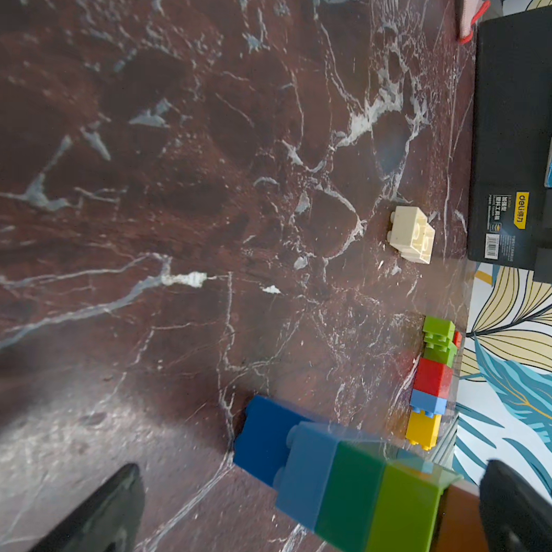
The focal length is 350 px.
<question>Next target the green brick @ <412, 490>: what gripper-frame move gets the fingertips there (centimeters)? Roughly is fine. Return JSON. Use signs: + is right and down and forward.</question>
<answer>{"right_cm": 3, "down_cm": 2, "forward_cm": 1}</answer>
